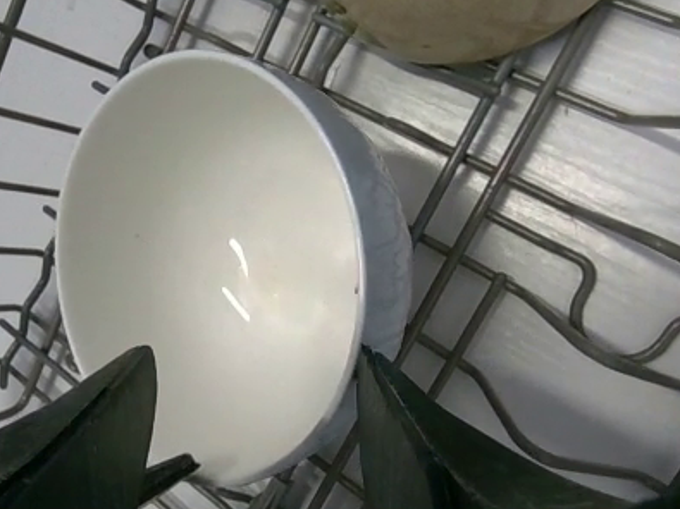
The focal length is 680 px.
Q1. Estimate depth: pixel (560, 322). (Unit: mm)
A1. 209

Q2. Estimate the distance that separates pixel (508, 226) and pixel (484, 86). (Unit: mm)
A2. 44

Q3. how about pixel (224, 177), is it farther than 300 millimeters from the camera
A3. no

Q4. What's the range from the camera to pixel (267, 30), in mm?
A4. 249

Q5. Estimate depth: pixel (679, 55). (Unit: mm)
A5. 203

